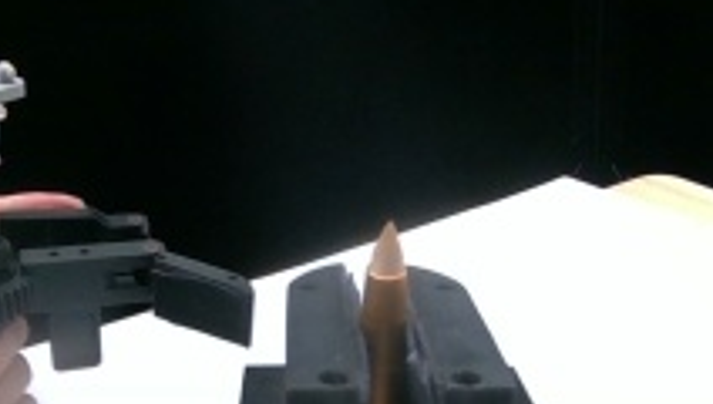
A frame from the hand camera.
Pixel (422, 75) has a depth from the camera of 55.4 inches.
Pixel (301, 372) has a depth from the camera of 3.1 inches.
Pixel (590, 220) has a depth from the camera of 22.3 inches.
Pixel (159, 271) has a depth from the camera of 10.0 inches.
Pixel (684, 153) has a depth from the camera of 56.4 inches.
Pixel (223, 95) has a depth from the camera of 49.3 inches.
